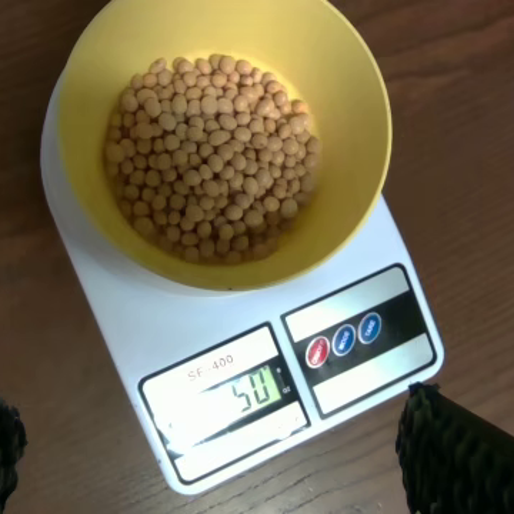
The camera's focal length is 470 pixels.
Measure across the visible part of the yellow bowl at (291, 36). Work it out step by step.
Actual span ~ 11.8 cm
Edge pixels: (60, 144), (390, 144)
Span in pixels = 390 - 60 = 330 px
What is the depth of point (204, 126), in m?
0.195
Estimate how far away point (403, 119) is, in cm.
26.4
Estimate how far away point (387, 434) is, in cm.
24.4
